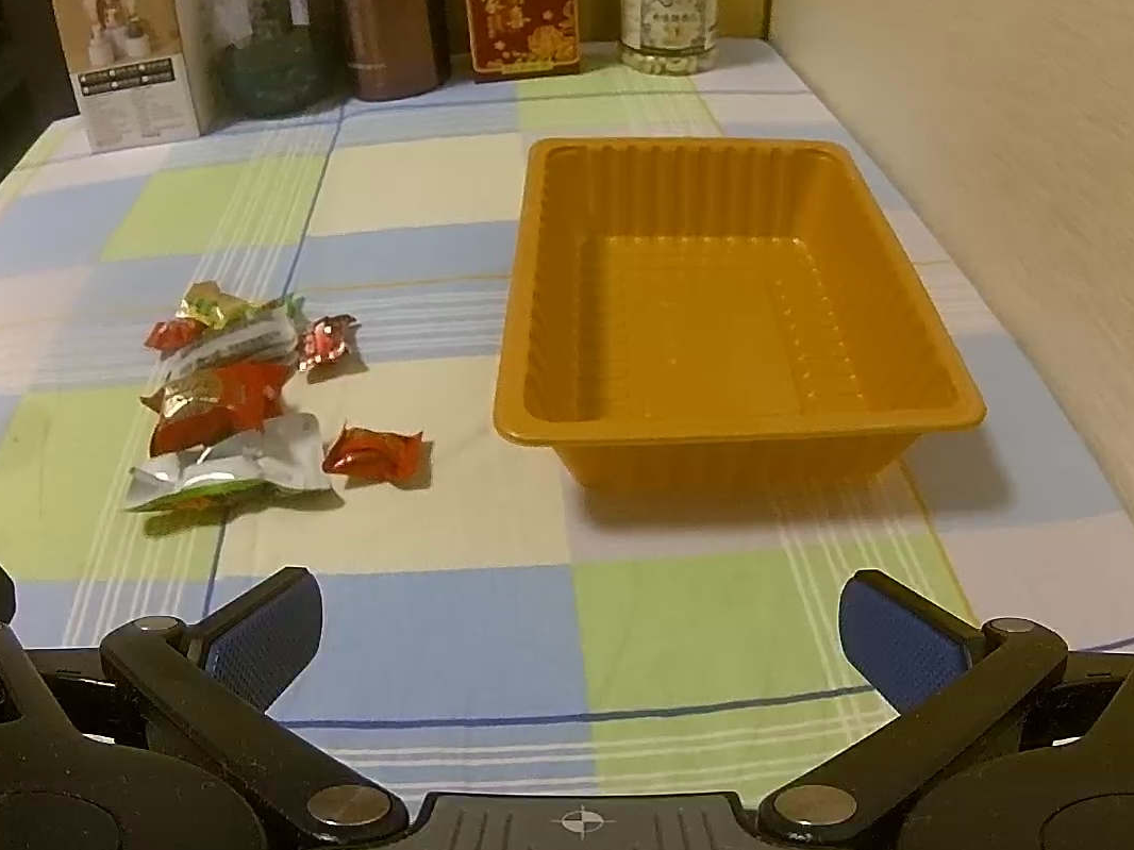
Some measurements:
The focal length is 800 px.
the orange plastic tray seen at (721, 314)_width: 21.1 cm
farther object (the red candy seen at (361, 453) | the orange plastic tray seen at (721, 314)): the orange plastic tray
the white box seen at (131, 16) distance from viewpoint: 59.5 cm
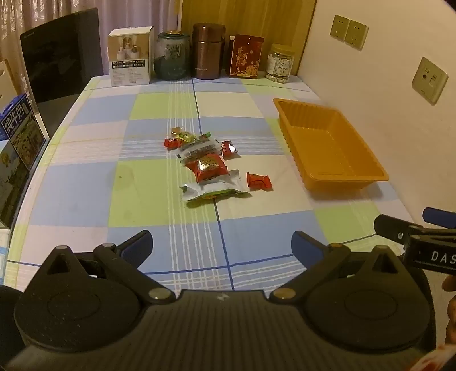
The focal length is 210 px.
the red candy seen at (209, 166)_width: 3.6 cm
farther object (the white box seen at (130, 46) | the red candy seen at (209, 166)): the white box
